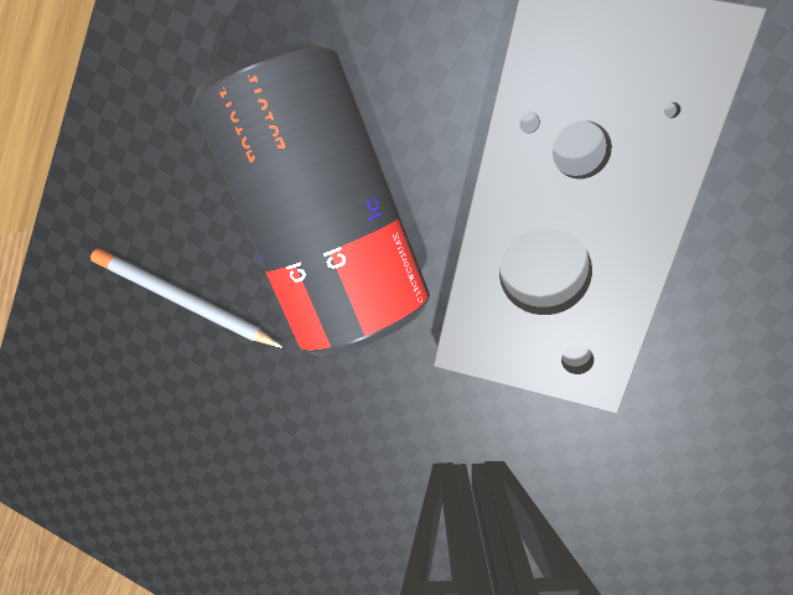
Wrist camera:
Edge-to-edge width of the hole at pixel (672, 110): 6 mm
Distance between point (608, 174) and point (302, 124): 128 mm
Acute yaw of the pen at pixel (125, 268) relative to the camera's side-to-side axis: 24 degrees
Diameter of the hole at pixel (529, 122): 8 mm
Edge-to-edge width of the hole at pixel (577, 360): 15 mm
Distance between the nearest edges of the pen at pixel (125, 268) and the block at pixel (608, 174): 87 mm
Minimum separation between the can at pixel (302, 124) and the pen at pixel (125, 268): 37 mm
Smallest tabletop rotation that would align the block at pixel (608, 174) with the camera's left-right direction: 79 degrees
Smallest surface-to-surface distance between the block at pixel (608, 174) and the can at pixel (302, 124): 10 mm
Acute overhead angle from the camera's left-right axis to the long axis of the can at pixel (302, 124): 68 degrees
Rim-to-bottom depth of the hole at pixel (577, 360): 9 mm
